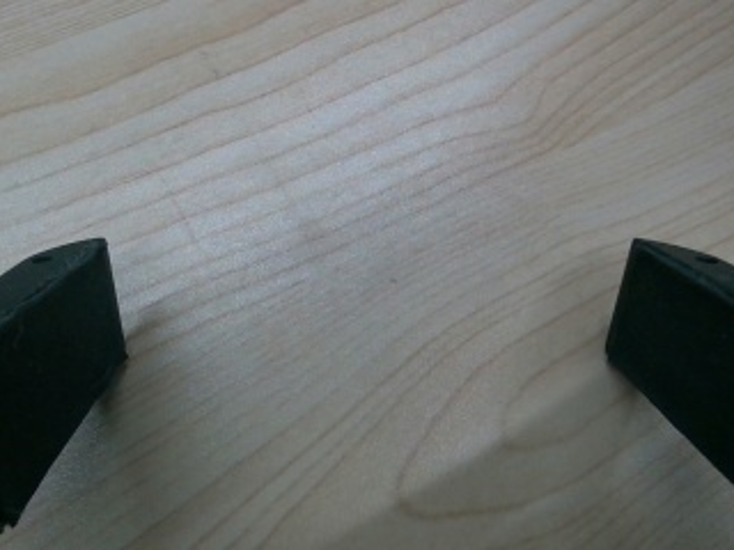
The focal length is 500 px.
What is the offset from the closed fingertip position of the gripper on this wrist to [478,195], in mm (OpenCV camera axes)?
(26, -13, 1)

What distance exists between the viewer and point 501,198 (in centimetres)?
10.9

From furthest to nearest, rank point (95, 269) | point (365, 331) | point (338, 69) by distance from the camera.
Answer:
point (338, 69), point (365, 331), point (95, 269)

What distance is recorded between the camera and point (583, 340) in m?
0.10

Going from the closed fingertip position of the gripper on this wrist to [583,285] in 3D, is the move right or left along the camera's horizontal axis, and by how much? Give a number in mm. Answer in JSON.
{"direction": "right", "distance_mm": 46}

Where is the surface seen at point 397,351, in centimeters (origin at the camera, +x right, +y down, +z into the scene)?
(0.6, 1.5, 9.5)

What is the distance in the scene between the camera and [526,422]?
92 millimetres

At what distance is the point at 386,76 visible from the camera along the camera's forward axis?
0.12 m

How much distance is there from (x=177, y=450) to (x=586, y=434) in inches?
2.87

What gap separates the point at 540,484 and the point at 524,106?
0.271 feet

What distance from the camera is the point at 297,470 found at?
85 millimetres

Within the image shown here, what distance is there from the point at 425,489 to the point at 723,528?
5.0 cm

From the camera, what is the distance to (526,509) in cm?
8.6

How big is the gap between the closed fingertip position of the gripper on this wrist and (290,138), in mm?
30

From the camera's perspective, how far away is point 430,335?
3.80 inches

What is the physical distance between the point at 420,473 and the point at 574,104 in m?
0.09

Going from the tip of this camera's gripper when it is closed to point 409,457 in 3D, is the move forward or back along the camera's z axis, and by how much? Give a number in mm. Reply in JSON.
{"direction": "back", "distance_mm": 20}

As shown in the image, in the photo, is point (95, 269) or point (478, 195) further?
point (478, 195)

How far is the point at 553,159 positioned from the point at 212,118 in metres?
0.08

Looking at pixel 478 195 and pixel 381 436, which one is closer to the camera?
pixel 381 436

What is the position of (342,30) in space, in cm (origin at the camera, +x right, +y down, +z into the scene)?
(-0.6, -6.1, 12.4)

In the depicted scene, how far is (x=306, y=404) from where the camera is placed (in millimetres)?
90

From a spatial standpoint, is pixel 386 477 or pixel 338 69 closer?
pixel 386 477

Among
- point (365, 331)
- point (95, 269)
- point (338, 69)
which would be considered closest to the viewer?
point (95, 269)

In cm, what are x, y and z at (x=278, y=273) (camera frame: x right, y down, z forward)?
(-1.8, 0.0, 9.9)

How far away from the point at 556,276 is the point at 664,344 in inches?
1.15

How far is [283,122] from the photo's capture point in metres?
0.11
